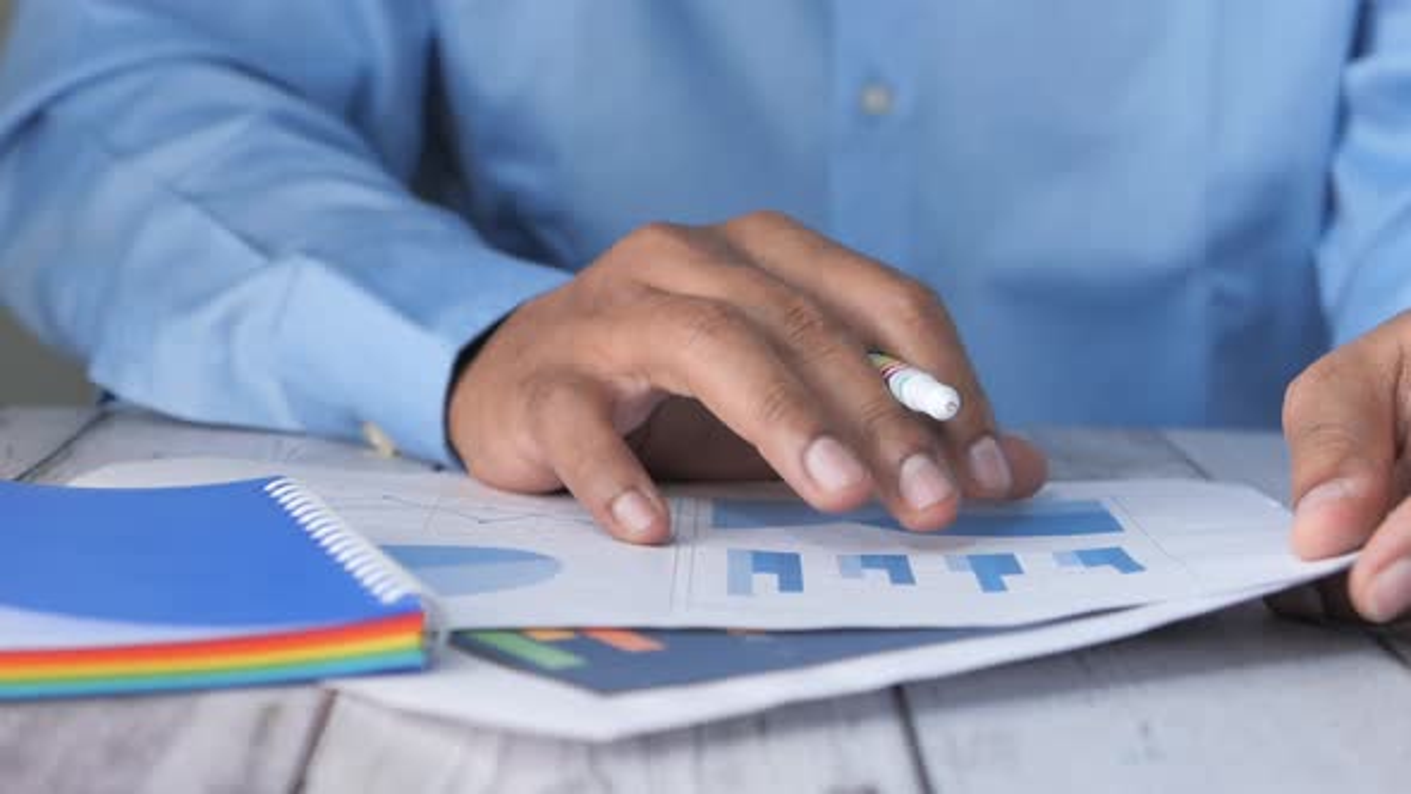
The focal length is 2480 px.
depth at the document with bar chart located at (792, 548): 574mm.
width across the pen: 9mm.
the document with bar chart located at (792, 548) end-to-end length: 281mm.
measured depth of the pen: 584mm.
